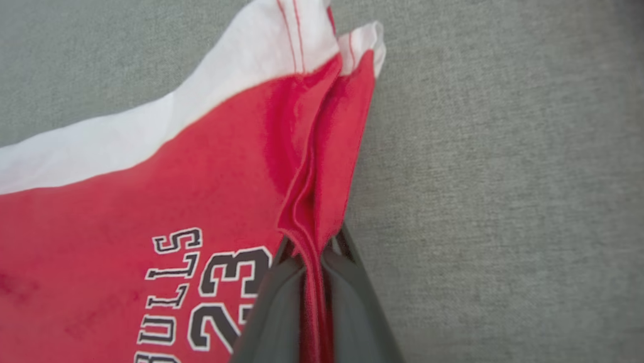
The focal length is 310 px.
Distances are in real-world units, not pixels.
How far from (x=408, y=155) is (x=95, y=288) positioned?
0.152 meters

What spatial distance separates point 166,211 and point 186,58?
0.279 feet

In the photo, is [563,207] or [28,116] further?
[28,116]

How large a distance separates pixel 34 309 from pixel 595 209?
0.807 feet

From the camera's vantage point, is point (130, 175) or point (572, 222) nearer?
point (572, 222)

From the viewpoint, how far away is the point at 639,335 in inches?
3.90

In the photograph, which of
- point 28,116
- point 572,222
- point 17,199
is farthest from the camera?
point 28,116

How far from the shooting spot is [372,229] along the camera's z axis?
12.3 cm

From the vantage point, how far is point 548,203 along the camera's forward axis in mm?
112

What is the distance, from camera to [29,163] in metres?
0.164

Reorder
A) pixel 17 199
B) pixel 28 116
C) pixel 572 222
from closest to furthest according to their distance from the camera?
pixel 572 222
pixel 17 199
pixel 28 116

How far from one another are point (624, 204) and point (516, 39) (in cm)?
7.1

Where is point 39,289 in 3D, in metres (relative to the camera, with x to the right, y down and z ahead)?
(-0.144, 0.055, 0.144)

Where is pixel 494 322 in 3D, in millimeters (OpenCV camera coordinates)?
(60, 49, 109)

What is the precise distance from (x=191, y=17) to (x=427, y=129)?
13.9cm

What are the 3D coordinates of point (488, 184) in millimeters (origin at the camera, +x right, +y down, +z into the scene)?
(61, 1, 117)

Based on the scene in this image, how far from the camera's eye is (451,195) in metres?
0.119

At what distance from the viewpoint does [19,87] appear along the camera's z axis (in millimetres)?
195

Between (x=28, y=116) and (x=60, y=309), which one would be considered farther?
(x=28, y=116)

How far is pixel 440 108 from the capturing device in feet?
0.414

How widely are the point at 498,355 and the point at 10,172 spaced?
26.0 cm

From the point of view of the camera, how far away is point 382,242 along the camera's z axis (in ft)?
0.399

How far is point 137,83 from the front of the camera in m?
0.166
